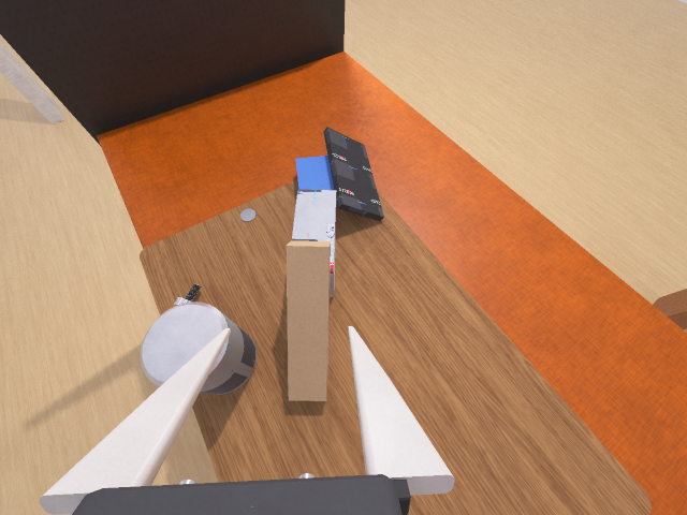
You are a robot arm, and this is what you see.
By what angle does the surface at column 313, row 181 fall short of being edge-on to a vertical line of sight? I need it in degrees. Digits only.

90

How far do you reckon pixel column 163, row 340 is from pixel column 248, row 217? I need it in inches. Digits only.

9.3

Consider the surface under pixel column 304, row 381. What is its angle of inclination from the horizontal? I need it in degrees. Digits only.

40

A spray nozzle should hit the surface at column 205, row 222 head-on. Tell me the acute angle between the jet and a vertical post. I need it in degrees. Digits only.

2

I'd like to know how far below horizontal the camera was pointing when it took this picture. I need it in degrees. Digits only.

62

